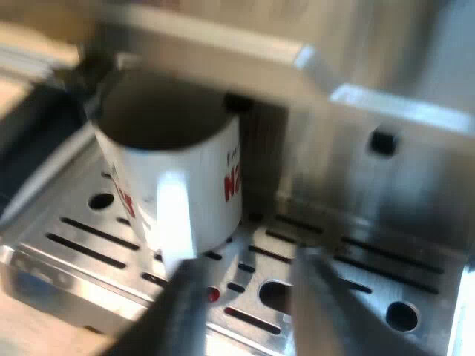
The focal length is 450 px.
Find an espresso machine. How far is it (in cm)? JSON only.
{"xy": [349, 93], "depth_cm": 13.8}
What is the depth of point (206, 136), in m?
0.242
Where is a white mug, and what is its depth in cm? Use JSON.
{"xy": [167, 135], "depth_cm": 24.4}
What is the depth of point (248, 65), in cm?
14.0
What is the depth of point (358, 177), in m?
0.300
